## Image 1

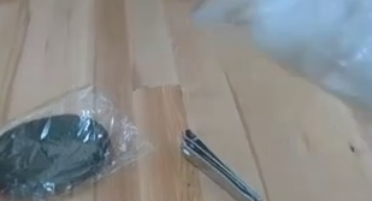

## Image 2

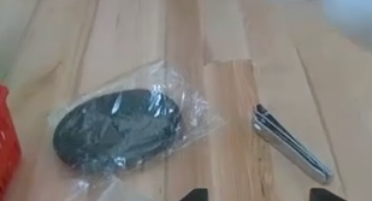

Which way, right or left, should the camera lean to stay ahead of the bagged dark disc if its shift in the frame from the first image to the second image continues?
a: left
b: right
b: right
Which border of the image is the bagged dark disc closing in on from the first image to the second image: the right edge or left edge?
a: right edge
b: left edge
a: right edge
